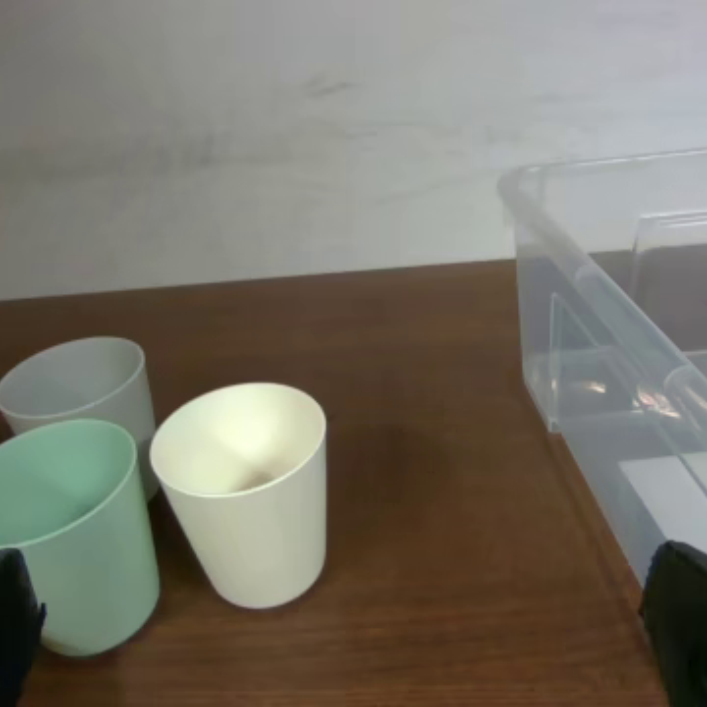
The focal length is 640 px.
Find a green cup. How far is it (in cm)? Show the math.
Location: (46, 499)
Opposite edges: (2, 443), (150, 611)
Size in pixels = √((150 − 2)² + (611 − 443)²) = 224 px
True size ≈ 10.1 cm
Depth = focal length × true size / size in pixels = 640 × 10.1 / 224 = 28.9 cm
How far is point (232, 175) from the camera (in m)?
0.587
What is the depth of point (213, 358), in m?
0.507
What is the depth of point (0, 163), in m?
0.589
